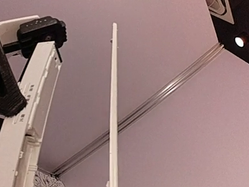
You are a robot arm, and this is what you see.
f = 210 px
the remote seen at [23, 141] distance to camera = 11.9 cm.
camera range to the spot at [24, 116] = 13.1 cm.
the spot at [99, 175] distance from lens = 80.8 cm.
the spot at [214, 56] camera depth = 86.0 cm.
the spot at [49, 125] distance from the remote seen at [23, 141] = 67.7 cm.
